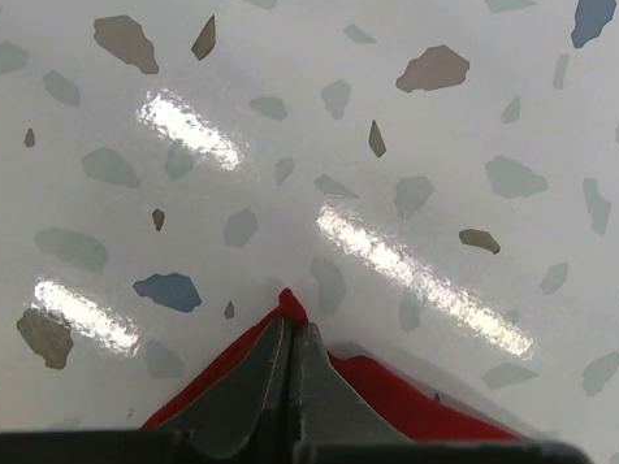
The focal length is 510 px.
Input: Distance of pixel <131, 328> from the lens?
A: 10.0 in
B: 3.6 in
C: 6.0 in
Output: C
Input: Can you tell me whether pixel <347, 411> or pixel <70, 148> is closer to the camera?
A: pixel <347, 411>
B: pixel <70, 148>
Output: A
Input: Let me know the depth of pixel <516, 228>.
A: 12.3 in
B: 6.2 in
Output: B
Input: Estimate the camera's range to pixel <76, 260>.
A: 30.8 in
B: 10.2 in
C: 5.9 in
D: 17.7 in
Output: C
